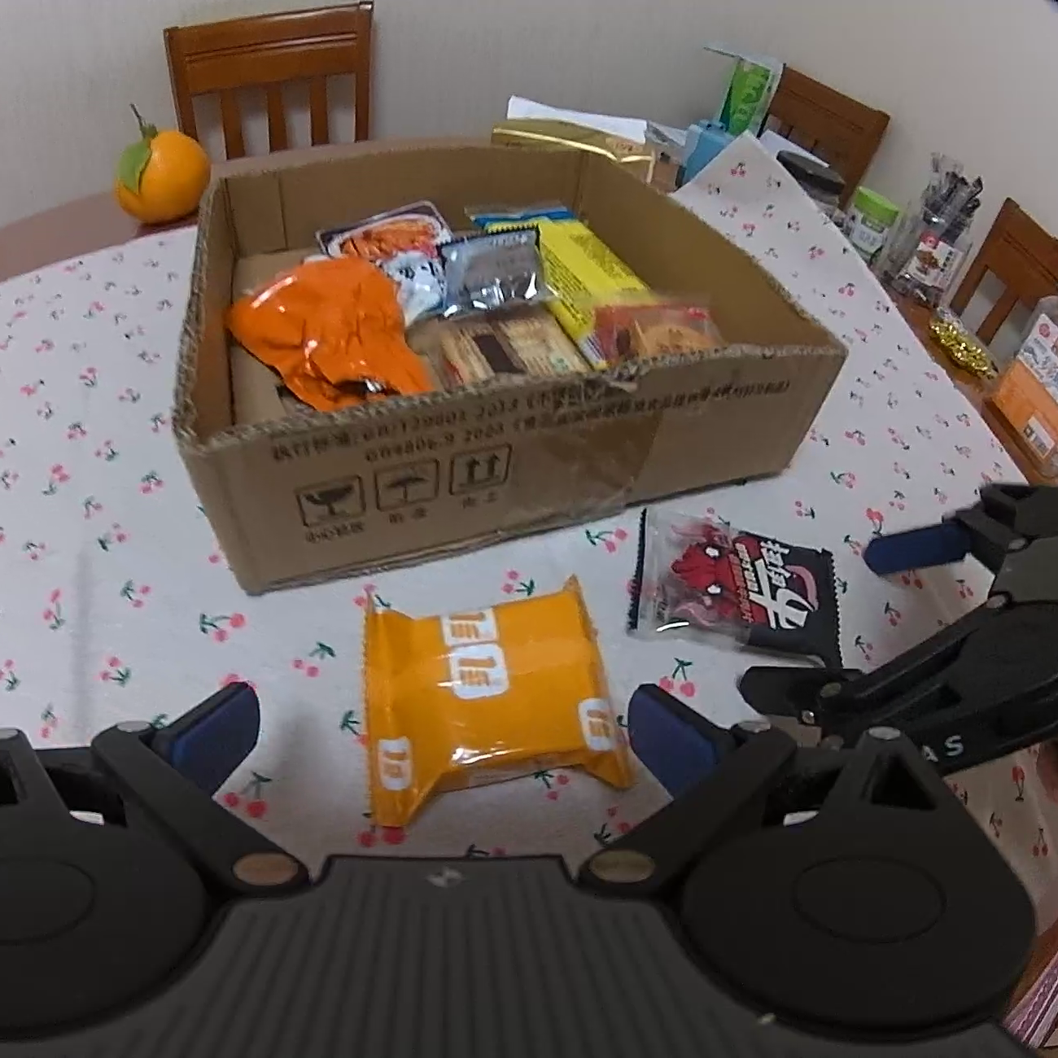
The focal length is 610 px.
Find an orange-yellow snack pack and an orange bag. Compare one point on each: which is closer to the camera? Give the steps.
Orange-yellow snack pack: at (498, 692), depth ≈ 16.7 cm
Orange bag: at (326, 325), depth ≈ 23.9 cm
Comparison: 16.7 < 23.9
Answer: orange-yellow snack pack
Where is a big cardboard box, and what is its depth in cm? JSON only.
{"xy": [399, 479], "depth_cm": 18.4}
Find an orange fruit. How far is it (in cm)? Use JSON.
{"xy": [163, 170], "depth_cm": 36.0}
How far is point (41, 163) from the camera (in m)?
0.817
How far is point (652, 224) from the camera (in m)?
0.305
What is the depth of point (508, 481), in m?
0.200
